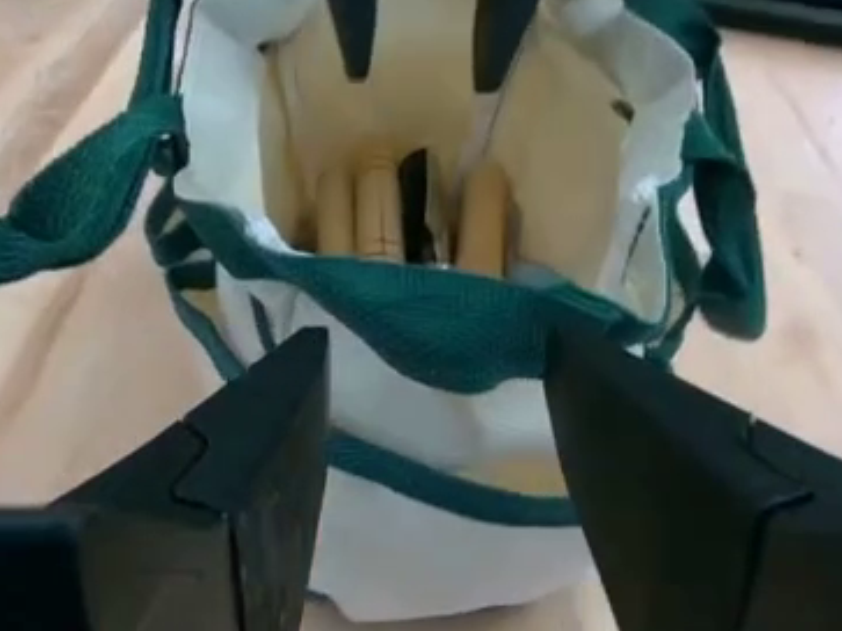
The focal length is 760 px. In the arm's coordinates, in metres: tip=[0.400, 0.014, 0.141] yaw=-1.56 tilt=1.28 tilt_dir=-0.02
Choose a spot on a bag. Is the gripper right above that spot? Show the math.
Bag: pixel (409, 525)
Going straight down, the gripper lands at: (434, 357)
Gap right in the picture: about 0.004 m
Gap up in the picture: about 0.004 m
Picture right, in the arm's axes = (cos(yaw), sin(yaw)) = (cos(-1.56), sin(-1.56)) = (0.011, -1.000)
Picture up, in the arm's axes = (-sin(yaw), cos(yaw)) = (1.000, 0.011)
Move = gap right * picture right + gap up * picture up = 0.004 * (0.011, -1.000) + 0.004 * (1.000, 0.011) = (0.004, -0.004) m
New position = tip + move = (0.400, 0.014) + (0.004, -0.004) = (0.404, 0.010) m
Length of the move = sqrt(0.004^2 + (-0.004)^2) = 0.006 m
Lined up (within 0.02 m)? 0.006 < 0.02, so yes
